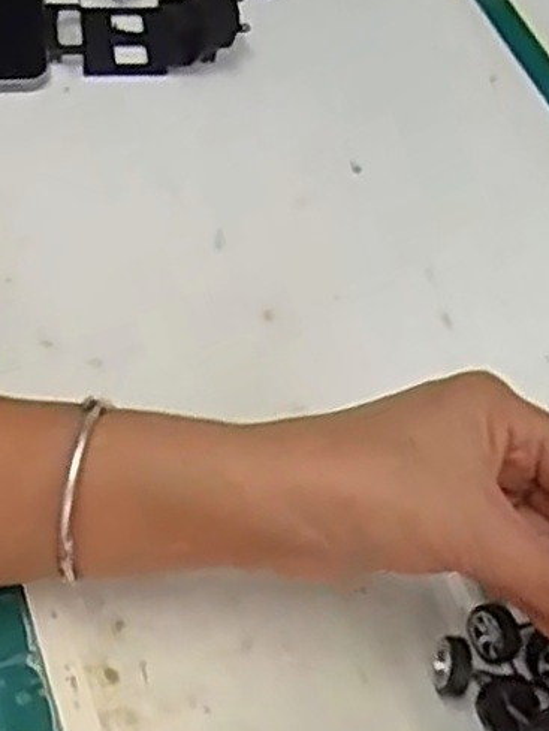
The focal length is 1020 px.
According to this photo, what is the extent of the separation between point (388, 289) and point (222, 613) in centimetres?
16.4

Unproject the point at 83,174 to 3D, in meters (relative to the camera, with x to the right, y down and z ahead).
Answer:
(-0.086, -0.086, 0.448)

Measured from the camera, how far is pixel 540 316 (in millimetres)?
469

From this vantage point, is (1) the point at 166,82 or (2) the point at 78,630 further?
(1) the point at 166,82

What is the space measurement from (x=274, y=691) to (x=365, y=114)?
0.276m

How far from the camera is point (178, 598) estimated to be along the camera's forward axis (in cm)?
37.6

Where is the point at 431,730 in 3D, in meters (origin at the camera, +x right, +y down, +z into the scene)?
(0.053, 0.125, 0.374)

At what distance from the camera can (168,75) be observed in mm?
489

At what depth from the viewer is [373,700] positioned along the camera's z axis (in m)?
0.376

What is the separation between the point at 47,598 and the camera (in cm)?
36.7

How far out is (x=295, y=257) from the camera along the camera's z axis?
45.4cm

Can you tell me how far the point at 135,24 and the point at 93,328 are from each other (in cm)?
17.7

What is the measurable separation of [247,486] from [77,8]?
29.5 cm

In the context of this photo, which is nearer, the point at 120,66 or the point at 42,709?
the point at 42,709

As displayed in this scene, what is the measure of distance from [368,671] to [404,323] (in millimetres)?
148

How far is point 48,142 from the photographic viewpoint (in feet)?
1.491

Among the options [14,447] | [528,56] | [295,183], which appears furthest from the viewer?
[528,56]

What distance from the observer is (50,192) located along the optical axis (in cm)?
43.9

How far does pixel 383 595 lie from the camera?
15.35 inches

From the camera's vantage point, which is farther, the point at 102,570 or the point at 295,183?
the point at 295,183

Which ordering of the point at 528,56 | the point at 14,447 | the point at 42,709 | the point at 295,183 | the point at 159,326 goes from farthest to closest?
the point at 528,56 → the point at 295,183 → the point at 159,326 → the point at 42,709 → the point at 14,447

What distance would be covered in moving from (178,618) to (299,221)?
0.186 m

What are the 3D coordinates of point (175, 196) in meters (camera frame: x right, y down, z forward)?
(-0.045, -0.077, 0.455)
